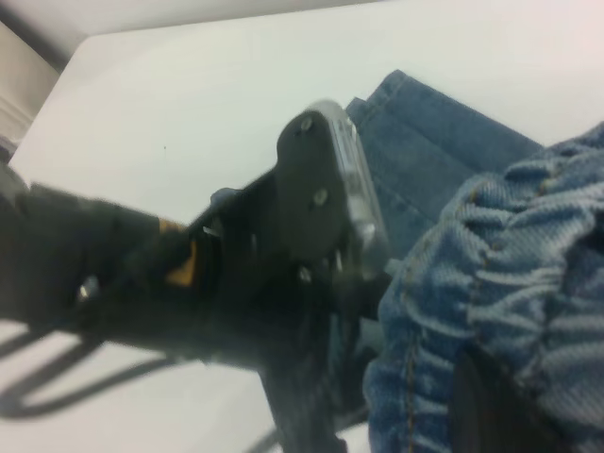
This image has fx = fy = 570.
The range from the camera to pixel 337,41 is 20.1 in.
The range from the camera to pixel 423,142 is 15.4 in.
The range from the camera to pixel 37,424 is 20.8 in.
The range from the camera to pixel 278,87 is 20.9 in.
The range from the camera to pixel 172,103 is 24.8 in.
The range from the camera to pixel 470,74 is 15.9 in.
